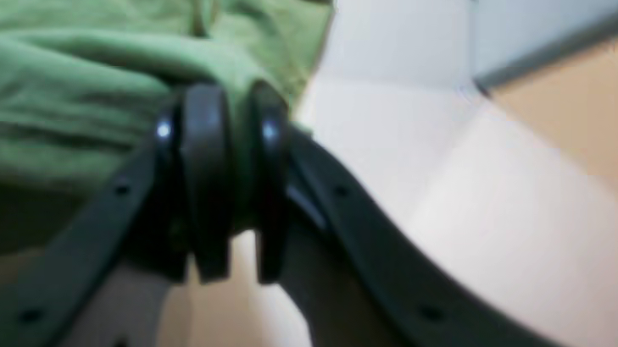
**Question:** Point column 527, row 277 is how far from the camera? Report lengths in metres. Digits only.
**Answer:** 0.436

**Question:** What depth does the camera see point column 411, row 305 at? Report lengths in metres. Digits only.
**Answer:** 0.061

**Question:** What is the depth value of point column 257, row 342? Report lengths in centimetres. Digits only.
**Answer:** 27.7

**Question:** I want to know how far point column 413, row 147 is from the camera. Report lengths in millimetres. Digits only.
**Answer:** 394

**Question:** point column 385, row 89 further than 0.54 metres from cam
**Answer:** no

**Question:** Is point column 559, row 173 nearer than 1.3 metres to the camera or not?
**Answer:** yes

